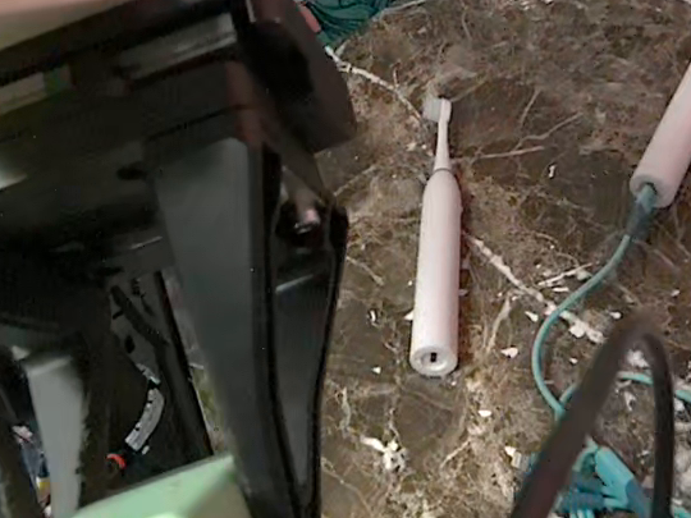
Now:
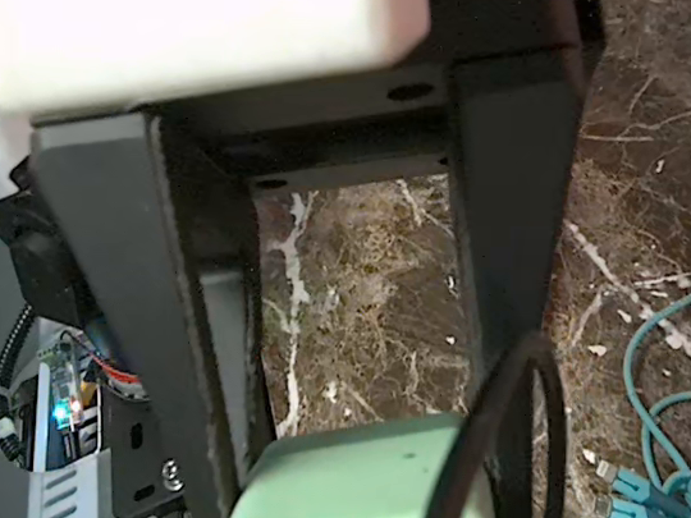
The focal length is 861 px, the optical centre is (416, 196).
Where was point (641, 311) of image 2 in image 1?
[546, 308]
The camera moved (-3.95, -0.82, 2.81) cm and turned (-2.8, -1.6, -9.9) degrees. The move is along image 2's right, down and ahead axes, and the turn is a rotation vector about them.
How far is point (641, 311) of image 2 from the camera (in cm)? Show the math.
Same point in image 1: (546, 308)
Lens distortion: small, but non-square pixels can throw off triangulation
Estimated depth ≈ 42.9 cm
